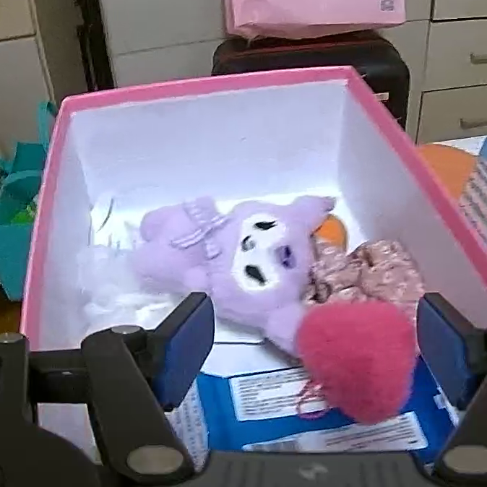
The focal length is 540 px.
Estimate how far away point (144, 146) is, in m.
0.376
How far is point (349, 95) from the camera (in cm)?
38.5
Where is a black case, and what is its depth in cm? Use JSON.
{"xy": [373, 56], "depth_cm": 97.5}
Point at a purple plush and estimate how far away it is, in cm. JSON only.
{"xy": [249, 258], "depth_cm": 29.3}
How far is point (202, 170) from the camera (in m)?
0.402
